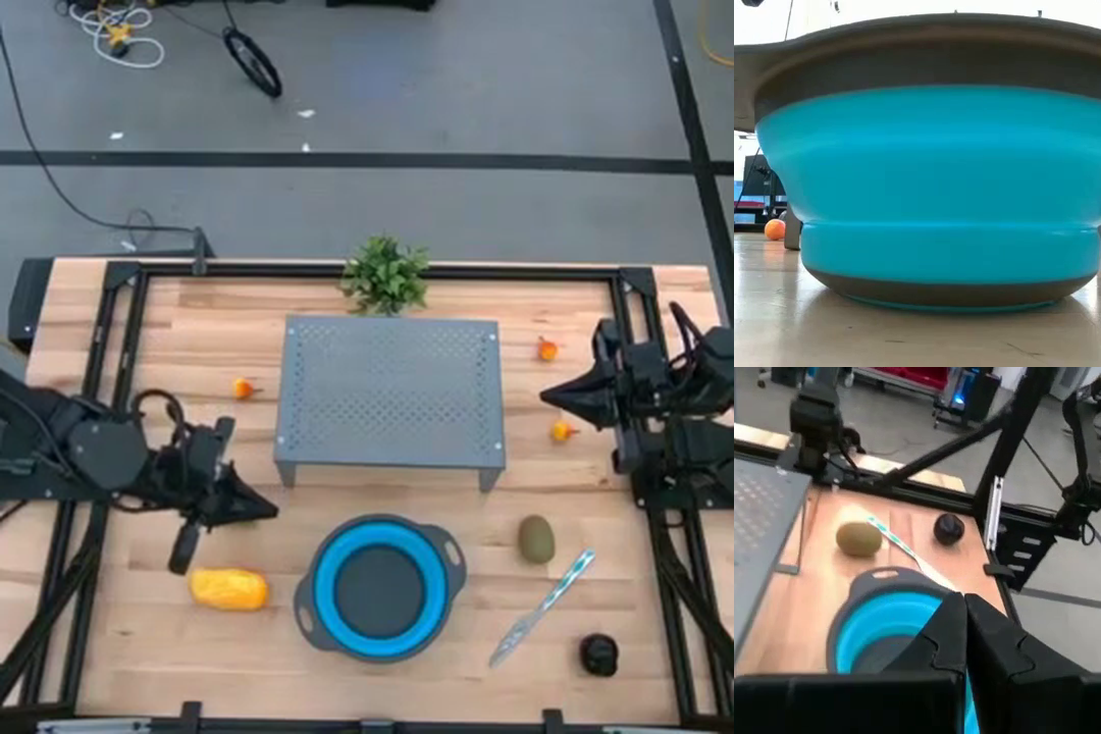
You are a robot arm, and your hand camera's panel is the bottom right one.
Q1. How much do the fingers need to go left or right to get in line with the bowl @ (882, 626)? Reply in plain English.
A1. The left-right offset of the bowl @ (882, 626) with respect to the end effector is 7.5 centimetres to the left.

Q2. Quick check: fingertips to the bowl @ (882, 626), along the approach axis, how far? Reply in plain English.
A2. Counting only the direction the gripper points, the bowl @ (882, 626) is ahead of the jaw tips by 25.2 centimetres.

